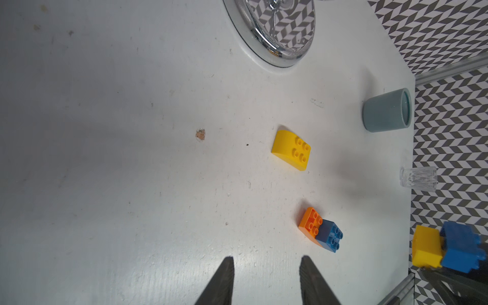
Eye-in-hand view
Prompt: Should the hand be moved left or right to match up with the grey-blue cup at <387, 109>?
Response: right

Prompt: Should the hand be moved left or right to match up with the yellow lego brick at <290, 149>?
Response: right

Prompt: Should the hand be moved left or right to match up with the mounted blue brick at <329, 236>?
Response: right

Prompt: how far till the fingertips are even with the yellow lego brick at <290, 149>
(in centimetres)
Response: 15.0 cm

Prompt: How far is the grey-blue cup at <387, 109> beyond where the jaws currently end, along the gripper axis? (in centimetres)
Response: 30.3 cm

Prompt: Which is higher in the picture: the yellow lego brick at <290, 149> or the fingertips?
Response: the yellow lego brick at <290, 149>

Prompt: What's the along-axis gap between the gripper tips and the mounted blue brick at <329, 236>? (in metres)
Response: 0.116 m

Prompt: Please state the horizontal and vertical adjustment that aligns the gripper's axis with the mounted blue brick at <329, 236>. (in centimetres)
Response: right: 10.7 cm, then down: 11.7 cm

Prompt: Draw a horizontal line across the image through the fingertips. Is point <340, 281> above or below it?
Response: below

